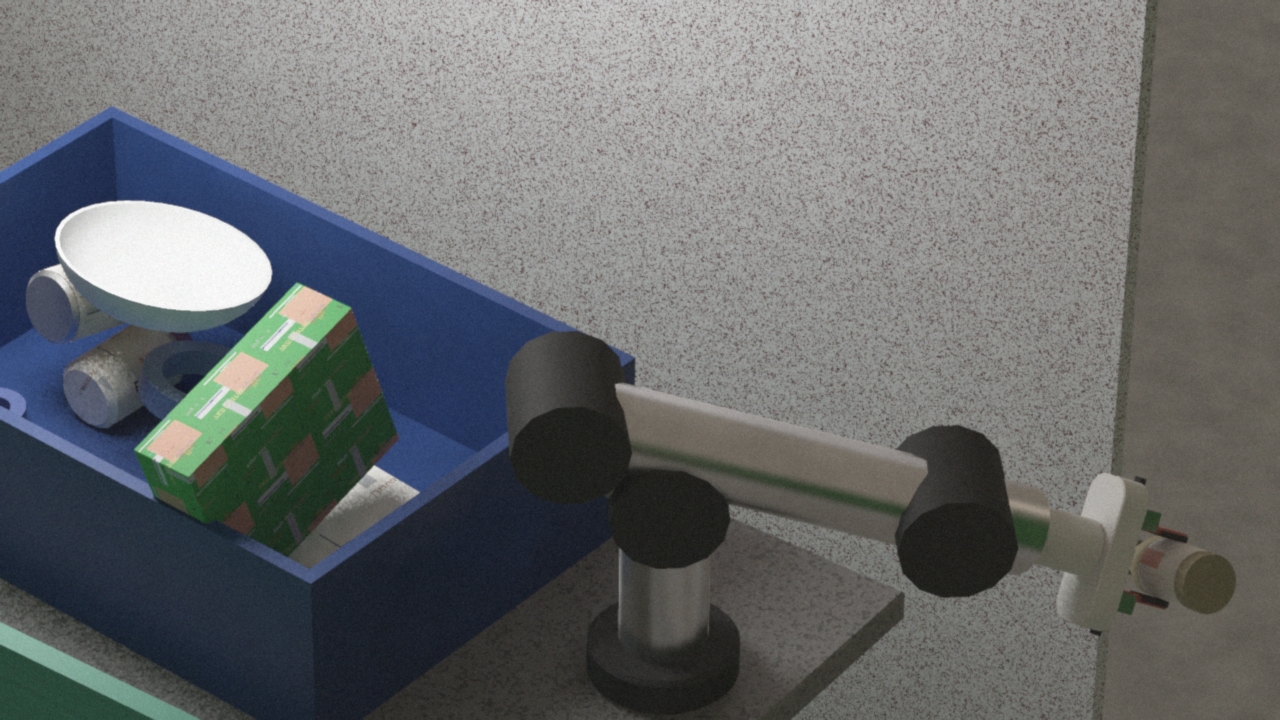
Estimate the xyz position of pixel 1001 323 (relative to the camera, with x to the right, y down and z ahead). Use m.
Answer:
(0.317, -0.032, 4.637)

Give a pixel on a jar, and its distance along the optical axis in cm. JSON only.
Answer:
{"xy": [113, 375], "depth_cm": 453.9}

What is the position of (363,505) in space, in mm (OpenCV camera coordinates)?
(-229, 120, 4372)

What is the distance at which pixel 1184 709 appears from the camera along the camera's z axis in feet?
18.823

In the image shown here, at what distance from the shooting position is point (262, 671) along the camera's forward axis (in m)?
4.221

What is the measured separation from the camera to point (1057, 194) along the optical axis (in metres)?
4.526

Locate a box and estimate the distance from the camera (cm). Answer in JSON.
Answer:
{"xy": [275, 426], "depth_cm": 421.1}

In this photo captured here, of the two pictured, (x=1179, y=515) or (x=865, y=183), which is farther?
(x=1179, y=515)

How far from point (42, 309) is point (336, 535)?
0.377m

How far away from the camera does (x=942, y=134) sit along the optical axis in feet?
15.001

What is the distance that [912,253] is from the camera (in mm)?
4662

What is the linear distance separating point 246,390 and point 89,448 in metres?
0.392

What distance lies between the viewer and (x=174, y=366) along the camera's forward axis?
4558 millimetres

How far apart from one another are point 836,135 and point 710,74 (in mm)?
136

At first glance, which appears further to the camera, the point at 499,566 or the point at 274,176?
the point at 274,176

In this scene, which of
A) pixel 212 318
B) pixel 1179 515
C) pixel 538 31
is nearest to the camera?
pixel 212 318

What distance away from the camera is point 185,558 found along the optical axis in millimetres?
4219

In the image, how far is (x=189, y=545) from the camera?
4.208 metres

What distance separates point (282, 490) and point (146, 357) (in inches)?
13.18
